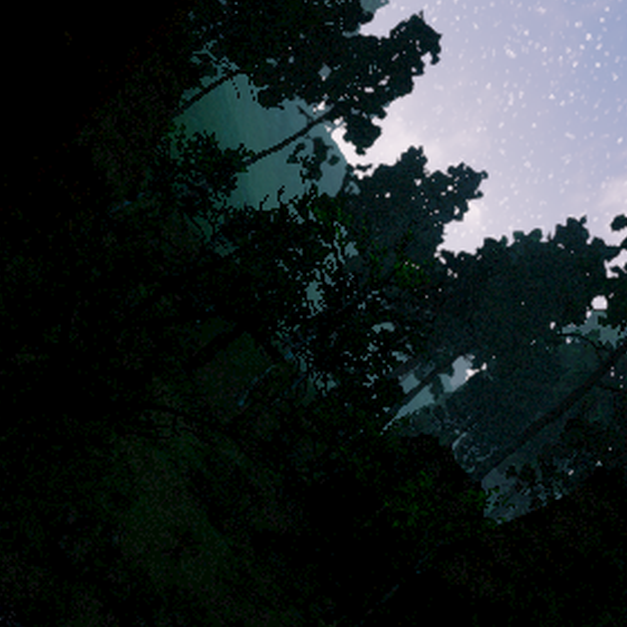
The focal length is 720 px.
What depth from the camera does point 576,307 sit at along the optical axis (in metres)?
67.4

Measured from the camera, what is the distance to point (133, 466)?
16.8 metres

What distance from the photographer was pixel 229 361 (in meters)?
55.5

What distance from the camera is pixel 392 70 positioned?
68463mm

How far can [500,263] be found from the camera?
73.9 metres

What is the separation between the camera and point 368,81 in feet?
225

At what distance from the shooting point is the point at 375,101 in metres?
68.1

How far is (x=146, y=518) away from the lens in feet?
52.0

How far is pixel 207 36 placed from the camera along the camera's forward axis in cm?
6076
